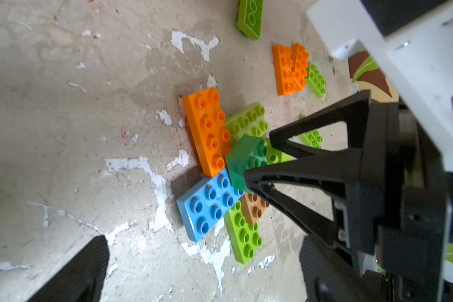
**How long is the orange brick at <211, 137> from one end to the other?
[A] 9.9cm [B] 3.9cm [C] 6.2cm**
[C]

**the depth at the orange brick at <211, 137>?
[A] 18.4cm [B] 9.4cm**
[A]

